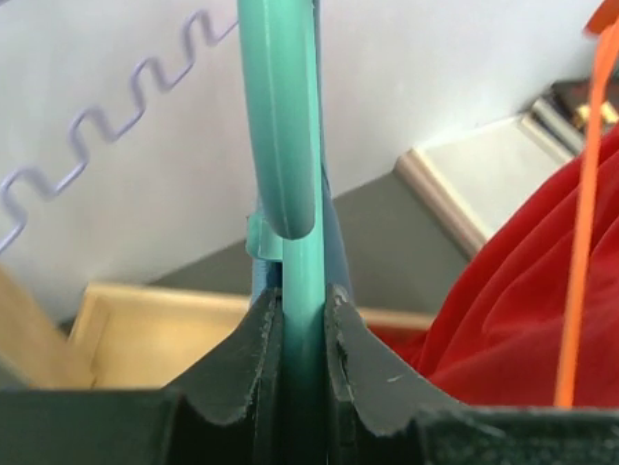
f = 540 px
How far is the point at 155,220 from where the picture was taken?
Close to 0.594m.
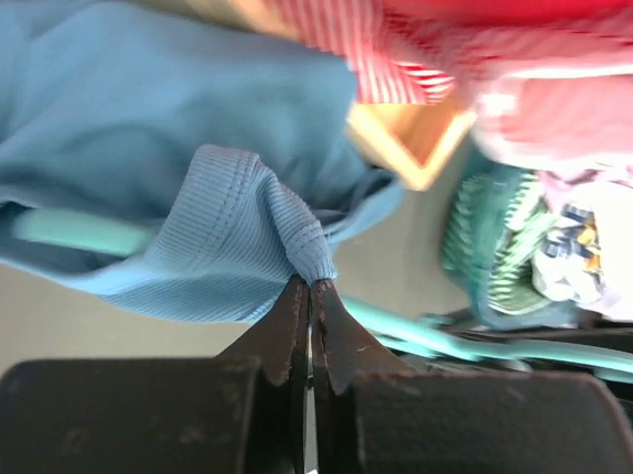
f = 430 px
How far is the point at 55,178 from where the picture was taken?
Close to 0.235m.
